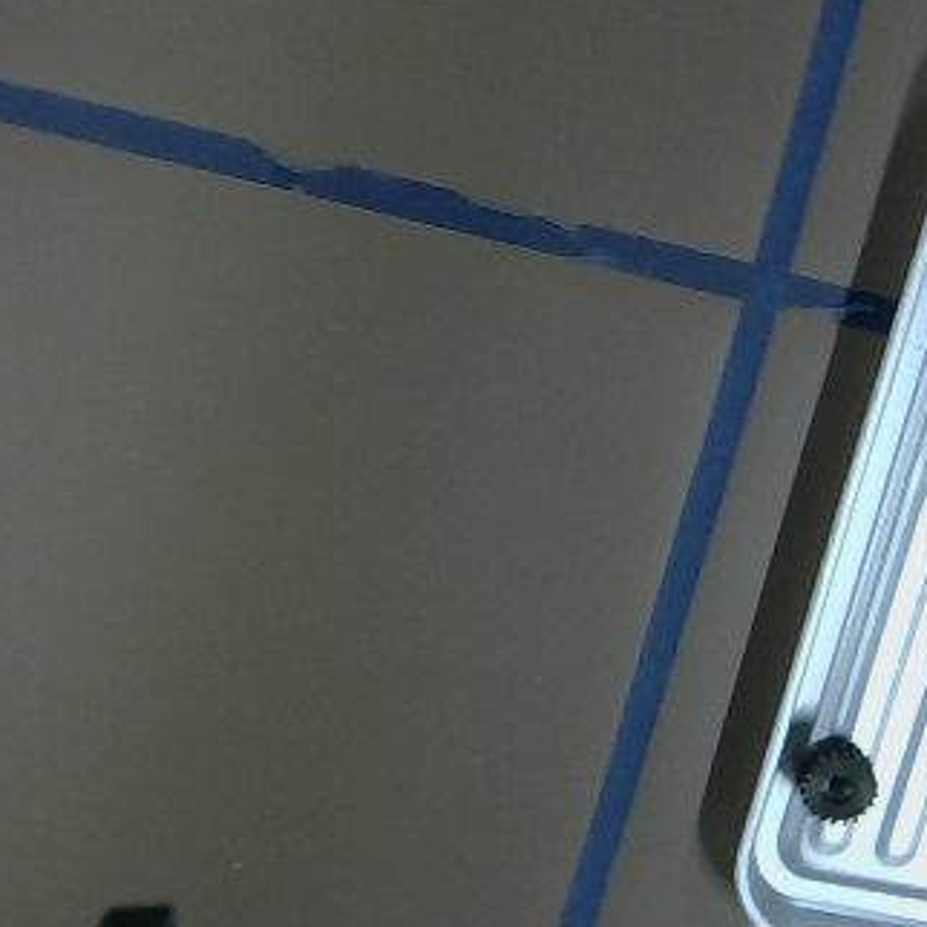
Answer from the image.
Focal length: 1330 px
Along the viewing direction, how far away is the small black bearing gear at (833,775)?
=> 36.2 centimeters
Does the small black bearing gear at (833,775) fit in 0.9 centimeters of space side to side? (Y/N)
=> N
